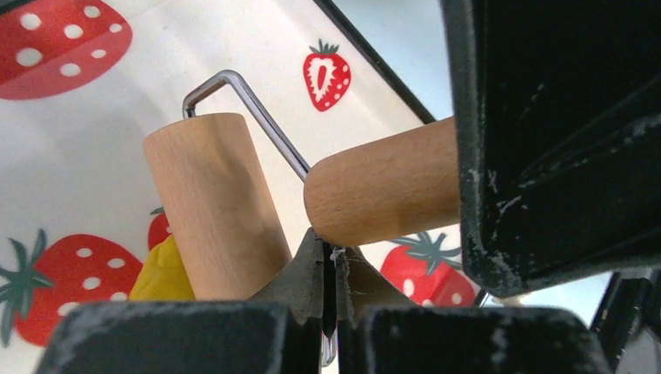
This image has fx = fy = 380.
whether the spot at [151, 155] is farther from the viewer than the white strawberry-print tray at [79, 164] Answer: no
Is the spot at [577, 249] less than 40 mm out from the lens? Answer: no
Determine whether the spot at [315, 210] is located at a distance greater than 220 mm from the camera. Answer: no
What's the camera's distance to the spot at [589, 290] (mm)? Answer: Estimated at 279 mm.
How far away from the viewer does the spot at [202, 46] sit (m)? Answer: 0.203 m.
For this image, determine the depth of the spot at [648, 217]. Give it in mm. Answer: 59 mm from the camera.
